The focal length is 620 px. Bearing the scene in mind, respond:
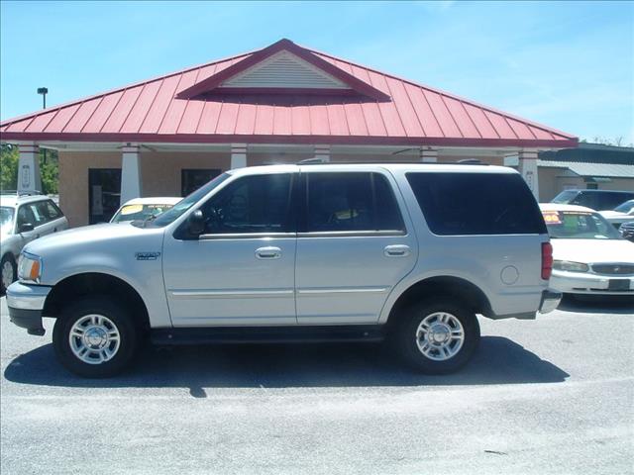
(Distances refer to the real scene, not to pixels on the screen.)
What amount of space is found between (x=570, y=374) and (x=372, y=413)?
2320mm

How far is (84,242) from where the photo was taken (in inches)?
224

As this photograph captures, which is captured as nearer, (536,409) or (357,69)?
(536,409)

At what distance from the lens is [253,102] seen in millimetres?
16875

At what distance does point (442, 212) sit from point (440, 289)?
29.7 inches

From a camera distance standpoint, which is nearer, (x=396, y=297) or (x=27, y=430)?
(x=27, y=430)

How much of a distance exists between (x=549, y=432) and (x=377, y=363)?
2097 mm

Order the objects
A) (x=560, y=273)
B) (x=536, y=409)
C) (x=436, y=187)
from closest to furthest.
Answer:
(x=536, y=409) → (x=436, y=187) → (x=560, y=273)

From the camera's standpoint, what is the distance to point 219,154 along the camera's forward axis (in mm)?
19078

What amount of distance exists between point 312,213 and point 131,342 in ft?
6.89

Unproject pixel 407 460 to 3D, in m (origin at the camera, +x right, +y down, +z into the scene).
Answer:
(0.61, 1.51, 4.15)

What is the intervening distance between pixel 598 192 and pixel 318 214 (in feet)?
64.1

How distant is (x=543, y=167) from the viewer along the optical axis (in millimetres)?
37031

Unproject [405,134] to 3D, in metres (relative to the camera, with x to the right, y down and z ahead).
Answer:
(2.20, -2.57, 15.30)

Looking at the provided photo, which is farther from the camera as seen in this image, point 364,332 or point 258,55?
point 258,55

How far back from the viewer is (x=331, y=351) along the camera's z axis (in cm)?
684

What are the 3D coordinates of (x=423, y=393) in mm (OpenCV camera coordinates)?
(952, 1395, 5508)

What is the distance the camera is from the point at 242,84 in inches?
684

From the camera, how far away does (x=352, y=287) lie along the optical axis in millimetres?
5781

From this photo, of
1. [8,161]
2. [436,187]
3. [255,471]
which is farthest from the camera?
[8,161]

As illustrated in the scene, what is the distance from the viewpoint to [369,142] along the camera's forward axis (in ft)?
49.8

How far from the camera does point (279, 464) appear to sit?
4090 mm

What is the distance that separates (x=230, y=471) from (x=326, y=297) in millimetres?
2136
